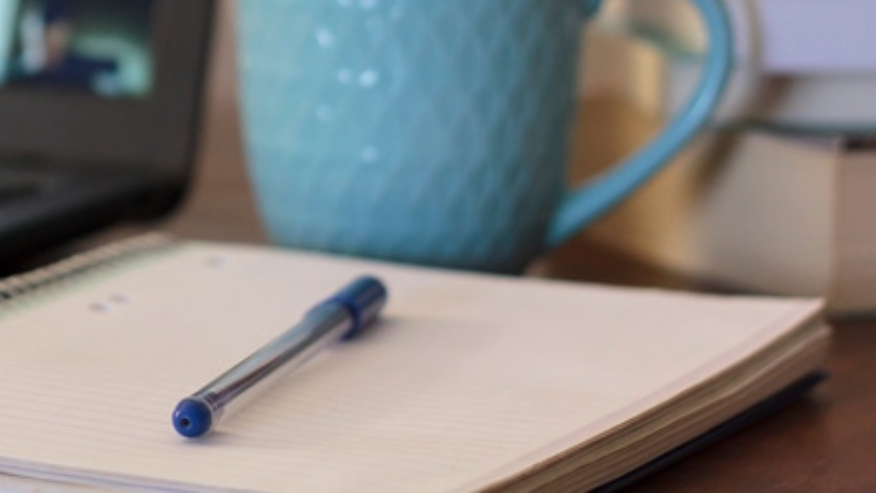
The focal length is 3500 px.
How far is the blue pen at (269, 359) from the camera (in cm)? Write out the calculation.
Opposite edges: (173, 429), (388, 287)
Actual size across the line of sight ≈ 6.6 cm
Apparent size = √((388 - 173)² + (429 - 287)²) = 258 px
Depth = focal length × actual size / apparent size = 3500 × 6.6 / 258 = 89.5 cm
